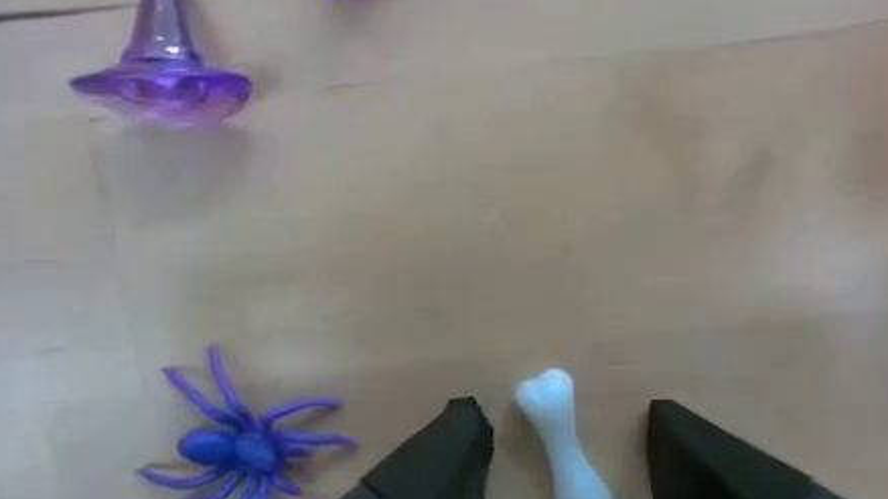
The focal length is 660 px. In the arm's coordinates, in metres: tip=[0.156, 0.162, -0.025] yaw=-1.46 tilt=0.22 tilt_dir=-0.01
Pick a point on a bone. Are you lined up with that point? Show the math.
Bone: pixel (562, 443)
Going straight down, the gripper lands at: (575, 434)
Offset right in the picture: about -0.003 m
Offset up in the picture: about 0.003 m
Picture right, in the arm's axes = (cos(yaw), sin(yaw)) = (cos(-1.46), sin(-1.46)) = (0.111, -0.994)
Picture up, in the arm's axes = (-sin(yaw), cos(yaw)) = (0.994, 0.111)
Move = offset right * picture right + offset up * picture up = -0.003 * (0.111, -0.994) + 0.003 * (0.994, 0.111) = (0.003, 0.003) m
New position = tip + move = (0.156, 0.162) + (0.003, 0.003) = (0.159, 0.165) m
Length of the move = sqrt(0.003^2 + 0.003^2) = 0.004 m
Lined up (within 0.02 m)? 0.004 < 0.02, so yes
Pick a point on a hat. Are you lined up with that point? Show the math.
Hat: pixel (163, 59)
Going straight down, the gripper lands at: (575, 434)
Offset right in the picture: about -0.055 m
Offset up in the picture: about 0.055 m
Picture right, in the arm's axes = (cos(yaw), sin(yaw)) = (cos(-1.46), sin(-1.46)) = (0.111, -0.994)
Picture up, in the arm's axes = (-sin(yaw), cos(yaw)) = (0.994, 0.111)
Move = offset right * picture right + offset up * picture up = -0.055 * (0.111, -0.994) + 0.055 * (0.994, 0.111) = (0.049, 0.061) m
New position = tip + move = (0.156, 0.162) + (0.049, 0.061) = (0.205, 0.223) m
Length of the move = sqrt(0.049^2 + 0.061^2) = 0.078 m
Lined up (within 0.02 m)? 0.078 >= 0.02, so no
